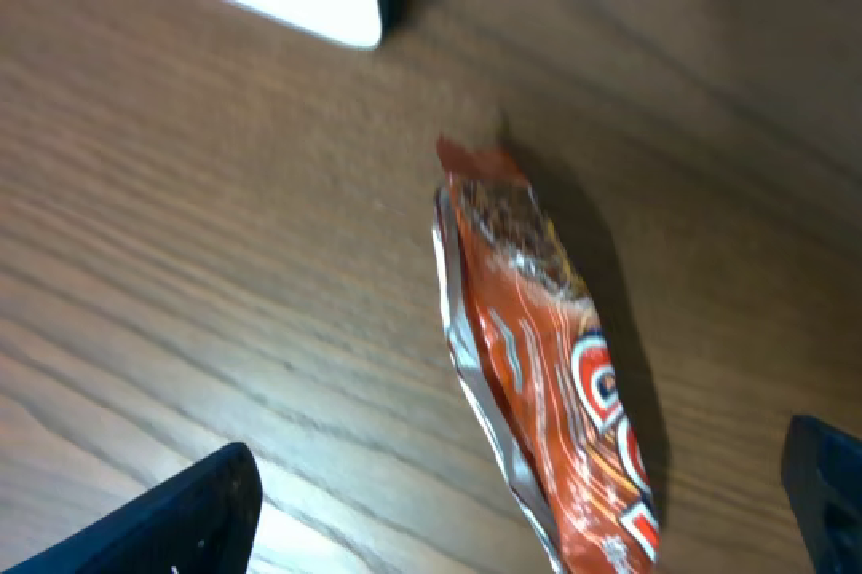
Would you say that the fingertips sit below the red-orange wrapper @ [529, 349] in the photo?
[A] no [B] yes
B
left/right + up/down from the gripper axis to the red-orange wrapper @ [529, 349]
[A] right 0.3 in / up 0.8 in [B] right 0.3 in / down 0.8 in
B
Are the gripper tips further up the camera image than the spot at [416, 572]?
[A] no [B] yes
B
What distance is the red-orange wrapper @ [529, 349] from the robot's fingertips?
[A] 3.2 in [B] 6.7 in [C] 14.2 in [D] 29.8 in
A
